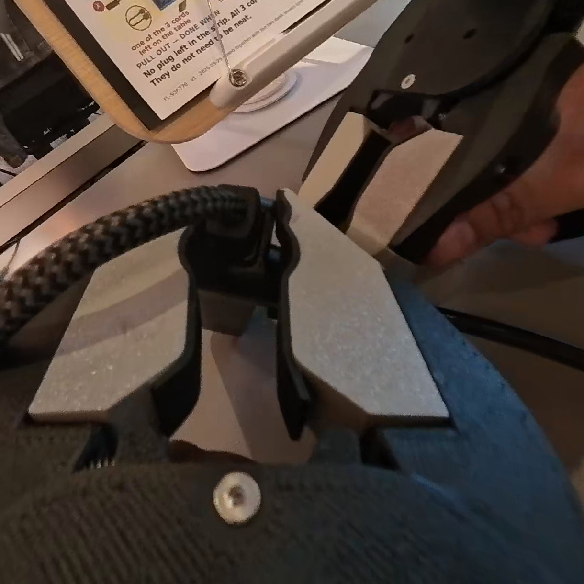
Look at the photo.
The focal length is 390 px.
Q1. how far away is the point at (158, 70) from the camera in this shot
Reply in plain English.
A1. I'd say 0.221 m.

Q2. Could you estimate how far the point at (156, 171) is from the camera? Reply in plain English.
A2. 0.371 m, roughly.

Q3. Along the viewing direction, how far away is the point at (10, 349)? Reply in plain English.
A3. The depth is 0.070 m.

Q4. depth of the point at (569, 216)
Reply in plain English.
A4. About 0.169 m from the camera.

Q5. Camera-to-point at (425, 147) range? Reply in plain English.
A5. 0.128 m, roughly.

